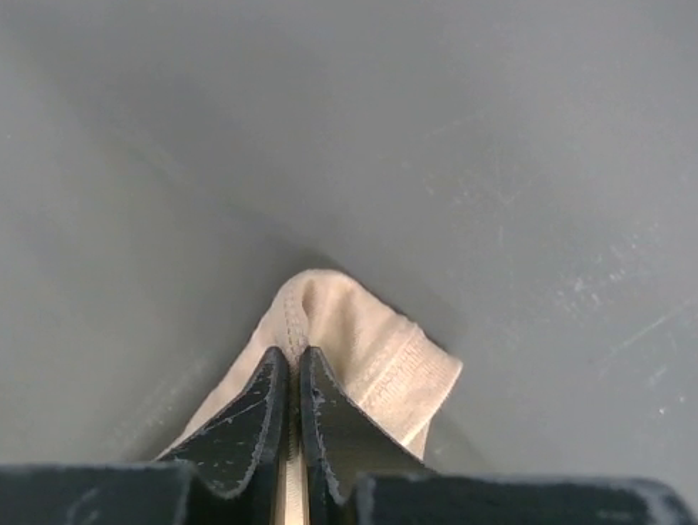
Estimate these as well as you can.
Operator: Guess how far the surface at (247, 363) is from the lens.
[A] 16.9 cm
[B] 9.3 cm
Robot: A
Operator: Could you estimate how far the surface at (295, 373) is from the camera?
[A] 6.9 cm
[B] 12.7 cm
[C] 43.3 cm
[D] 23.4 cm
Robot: B
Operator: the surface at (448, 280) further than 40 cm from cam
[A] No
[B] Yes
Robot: A
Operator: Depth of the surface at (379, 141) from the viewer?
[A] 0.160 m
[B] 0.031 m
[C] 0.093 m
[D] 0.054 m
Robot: A
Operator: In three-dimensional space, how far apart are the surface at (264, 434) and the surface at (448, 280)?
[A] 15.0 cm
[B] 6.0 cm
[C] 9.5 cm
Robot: C
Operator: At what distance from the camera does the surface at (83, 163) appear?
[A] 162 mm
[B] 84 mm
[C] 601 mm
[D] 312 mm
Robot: A
